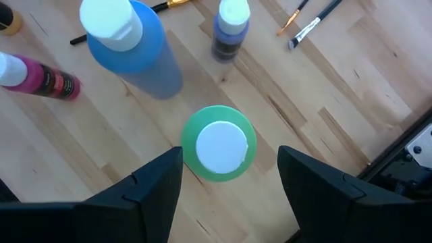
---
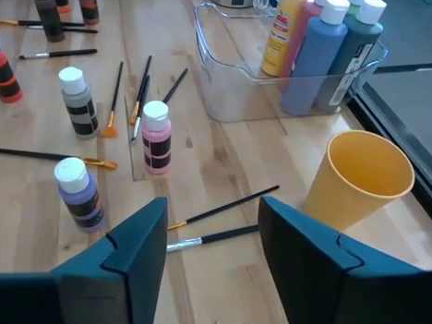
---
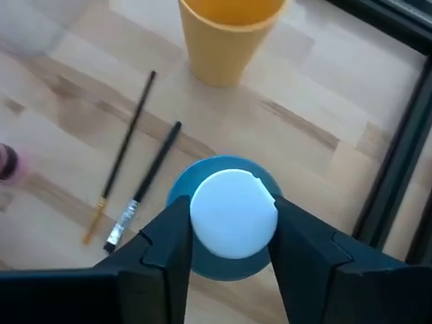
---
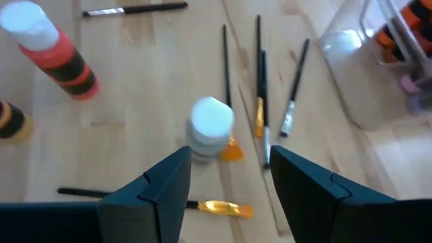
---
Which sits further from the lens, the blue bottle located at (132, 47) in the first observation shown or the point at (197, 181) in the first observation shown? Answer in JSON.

{"value": "point at (197, 181) in the first observation shown"}

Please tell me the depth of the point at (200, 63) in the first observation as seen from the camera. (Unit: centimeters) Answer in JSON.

{"value_cm": 27.8}

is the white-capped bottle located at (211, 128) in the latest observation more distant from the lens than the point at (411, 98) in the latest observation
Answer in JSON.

{"value": false}

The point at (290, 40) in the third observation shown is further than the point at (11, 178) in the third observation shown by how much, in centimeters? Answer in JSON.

{"value_cm": 6.9}

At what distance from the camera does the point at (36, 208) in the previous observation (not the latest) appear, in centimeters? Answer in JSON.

{"value_cm": 24.9}

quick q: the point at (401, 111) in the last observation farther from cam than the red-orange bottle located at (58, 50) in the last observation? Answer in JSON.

{"value": true}

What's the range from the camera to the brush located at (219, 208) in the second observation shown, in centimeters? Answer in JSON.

{"value_cm": 36.2}

